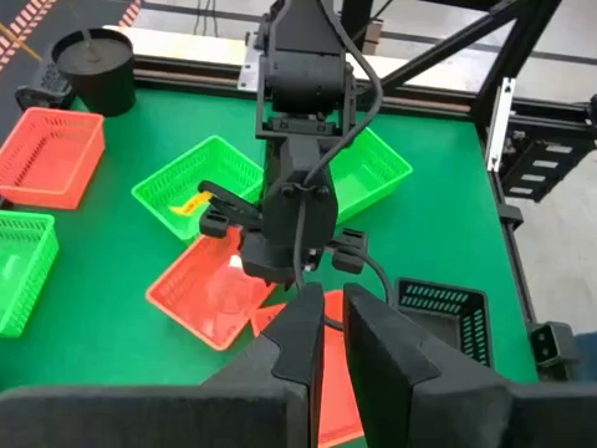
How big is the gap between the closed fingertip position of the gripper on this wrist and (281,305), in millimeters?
374

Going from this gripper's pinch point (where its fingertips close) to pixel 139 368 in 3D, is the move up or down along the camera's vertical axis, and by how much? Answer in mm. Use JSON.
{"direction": "down", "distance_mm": 149}

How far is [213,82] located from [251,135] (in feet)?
0.455

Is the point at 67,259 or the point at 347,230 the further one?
the point at 67,259

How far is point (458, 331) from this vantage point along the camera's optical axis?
1.706 ft

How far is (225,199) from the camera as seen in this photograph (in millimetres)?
446

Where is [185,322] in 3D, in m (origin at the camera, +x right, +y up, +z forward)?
(-0.128, -0.112, 0.456)

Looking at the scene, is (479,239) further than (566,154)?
No

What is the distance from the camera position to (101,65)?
610mm

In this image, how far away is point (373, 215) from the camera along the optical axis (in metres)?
0.617

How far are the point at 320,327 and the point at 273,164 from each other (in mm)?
270

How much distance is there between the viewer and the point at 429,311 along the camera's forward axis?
0.532 meters

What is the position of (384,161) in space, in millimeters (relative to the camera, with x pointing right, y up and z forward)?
(137, 100, 640)

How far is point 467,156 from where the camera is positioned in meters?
0.706

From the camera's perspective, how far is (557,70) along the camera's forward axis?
2.253 m

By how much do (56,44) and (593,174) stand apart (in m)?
2.116

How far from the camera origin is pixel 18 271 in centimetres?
51.0

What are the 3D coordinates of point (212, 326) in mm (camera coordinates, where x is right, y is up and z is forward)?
(-107, -127, 499)

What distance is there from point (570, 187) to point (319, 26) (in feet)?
6.166

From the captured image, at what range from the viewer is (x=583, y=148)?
2.645 feet

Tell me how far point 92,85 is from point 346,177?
41.3 centimetres

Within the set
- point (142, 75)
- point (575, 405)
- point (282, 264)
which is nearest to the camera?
point (575, 405)

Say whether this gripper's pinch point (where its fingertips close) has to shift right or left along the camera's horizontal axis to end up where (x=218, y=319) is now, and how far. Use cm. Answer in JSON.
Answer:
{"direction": "left", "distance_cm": 11.1}

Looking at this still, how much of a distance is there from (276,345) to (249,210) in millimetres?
374

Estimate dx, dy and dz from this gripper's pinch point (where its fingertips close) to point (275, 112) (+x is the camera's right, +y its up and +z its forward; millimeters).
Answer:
(-30, 116, 238)

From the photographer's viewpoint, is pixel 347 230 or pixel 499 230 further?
pixel 499 230

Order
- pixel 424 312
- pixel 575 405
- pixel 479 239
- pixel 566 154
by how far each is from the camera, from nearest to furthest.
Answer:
pixel 575 405, pixel 424 312, pixel 479 239, pixel 566 154
